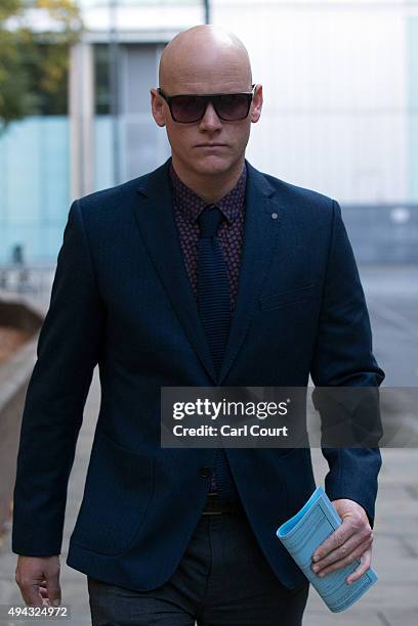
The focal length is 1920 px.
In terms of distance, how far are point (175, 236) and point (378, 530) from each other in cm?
614

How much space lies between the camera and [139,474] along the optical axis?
382 centimetres

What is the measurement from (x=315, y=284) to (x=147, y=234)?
1.18 ft

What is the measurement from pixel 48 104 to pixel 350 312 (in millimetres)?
58699

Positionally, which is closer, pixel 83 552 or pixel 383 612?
pixel 83 552

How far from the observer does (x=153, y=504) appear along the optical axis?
150 inches

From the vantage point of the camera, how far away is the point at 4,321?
1189 inches

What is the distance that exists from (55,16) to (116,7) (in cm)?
2317

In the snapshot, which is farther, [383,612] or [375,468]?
[383,612]

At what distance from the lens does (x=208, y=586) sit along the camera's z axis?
12.5 ft

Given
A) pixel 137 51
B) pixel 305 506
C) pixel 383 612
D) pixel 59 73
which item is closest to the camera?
pixel 305 506

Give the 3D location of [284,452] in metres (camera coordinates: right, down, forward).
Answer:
(0.15, 0.28, 3.92)

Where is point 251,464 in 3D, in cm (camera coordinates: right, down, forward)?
(8, 30, 381)

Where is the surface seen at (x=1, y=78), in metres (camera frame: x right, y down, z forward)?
(-2.38, -2.70, 22.07)

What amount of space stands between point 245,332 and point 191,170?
0.36 m

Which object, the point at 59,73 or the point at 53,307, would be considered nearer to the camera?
the point at 53,307

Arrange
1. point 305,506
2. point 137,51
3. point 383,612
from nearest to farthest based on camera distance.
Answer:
1. point 305,506
2. point 383,612
3. point 137,51

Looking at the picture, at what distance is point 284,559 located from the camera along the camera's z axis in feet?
12.6

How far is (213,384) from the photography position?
3.77 metres

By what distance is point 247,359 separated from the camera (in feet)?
12.4

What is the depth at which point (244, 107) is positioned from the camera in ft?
12.5

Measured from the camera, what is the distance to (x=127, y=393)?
3848mm

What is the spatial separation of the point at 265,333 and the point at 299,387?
0.59ft
